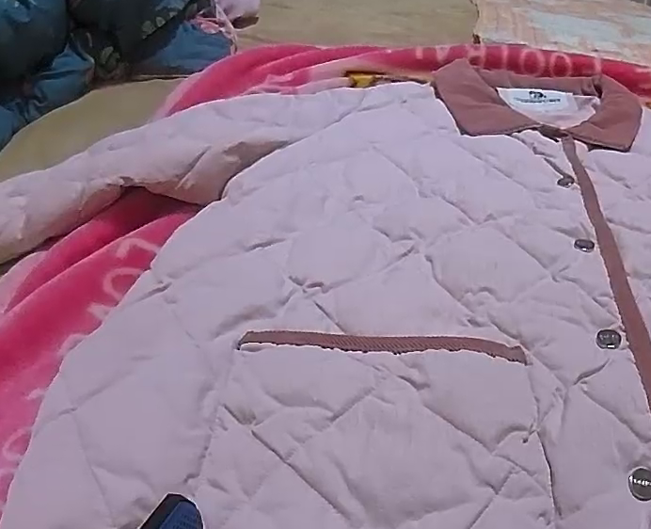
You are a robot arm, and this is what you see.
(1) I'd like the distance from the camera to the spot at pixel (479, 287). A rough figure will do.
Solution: about 0.33 m
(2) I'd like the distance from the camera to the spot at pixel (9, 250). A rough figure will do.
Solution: about 0.45 m
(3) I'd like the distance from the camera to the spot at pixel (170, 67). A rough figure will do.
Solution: about 0.85 m
